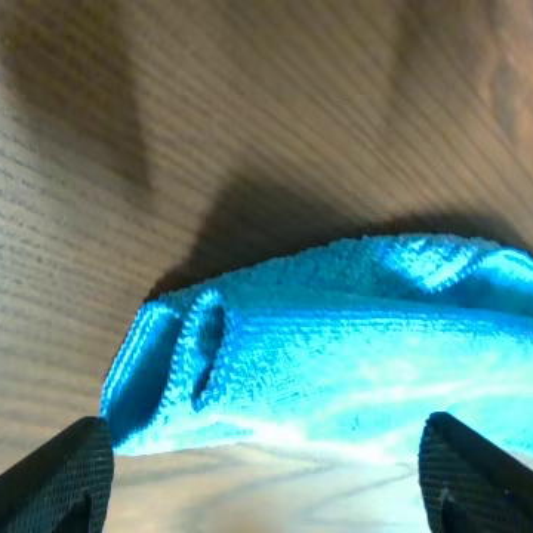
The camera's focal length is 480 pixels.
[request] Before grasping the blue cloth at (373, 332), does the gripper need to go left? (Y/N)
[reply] N
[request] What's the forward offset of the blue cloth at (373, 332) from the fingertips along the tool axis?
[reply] About 0.054 meters, forward only.
